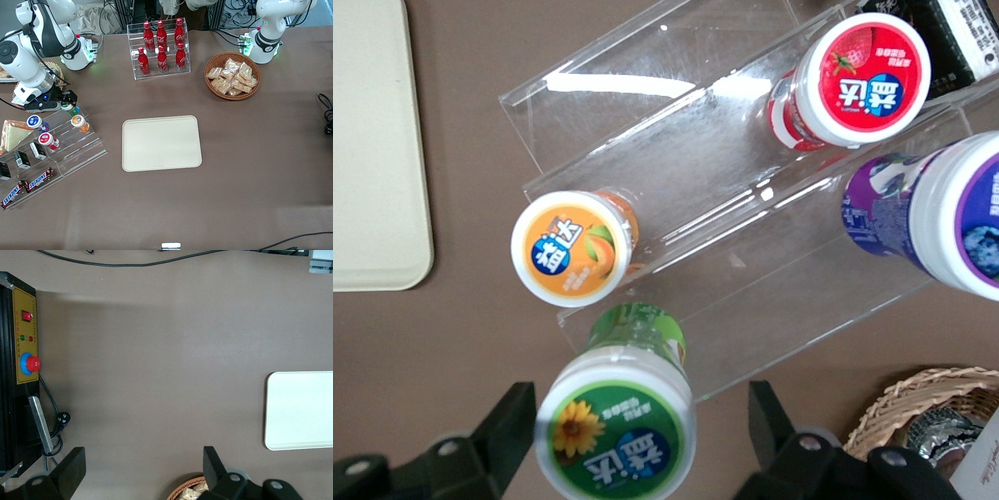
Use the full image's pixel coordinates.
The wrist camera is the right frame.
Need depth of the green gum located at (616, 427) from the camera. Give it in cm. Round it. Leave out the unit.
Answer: 13
